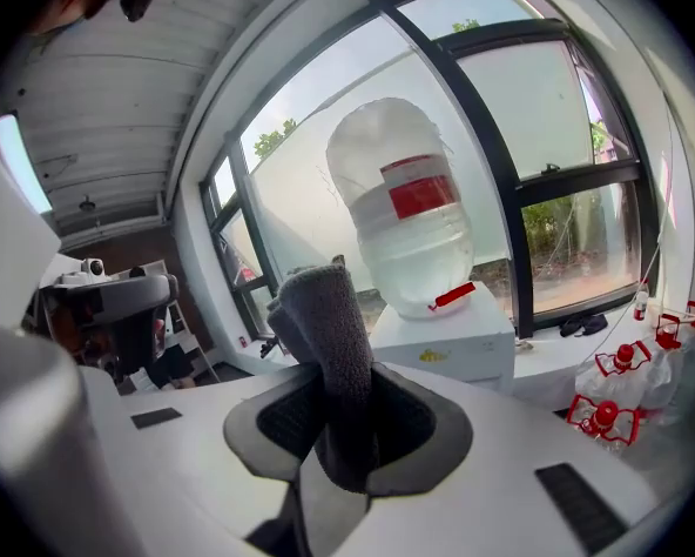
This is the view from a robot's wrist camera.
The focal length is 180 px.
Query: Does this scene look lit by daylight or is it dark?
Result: It looks lit by daylight, with plenty of it coming through the windows.
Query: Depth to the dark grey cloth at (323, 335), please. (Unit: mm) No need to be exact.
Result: 85 mm
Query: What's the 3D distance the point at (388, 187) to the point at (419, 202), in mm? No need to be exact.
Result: 62 mm
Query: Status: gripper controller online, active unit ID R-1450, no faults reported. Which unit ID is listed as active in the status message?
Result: The active unit ID is R-1450.
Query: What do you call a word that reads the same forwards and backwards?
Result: A palindrome
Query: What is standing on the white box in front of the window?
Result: It's a large clear plastic water jug with a red and white label.
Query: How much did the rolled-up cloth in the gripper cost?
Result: The photo doesn't show a price, so I can't tell what it cost.
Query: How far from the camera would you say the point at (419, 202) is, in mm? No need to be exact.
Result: 280 mm
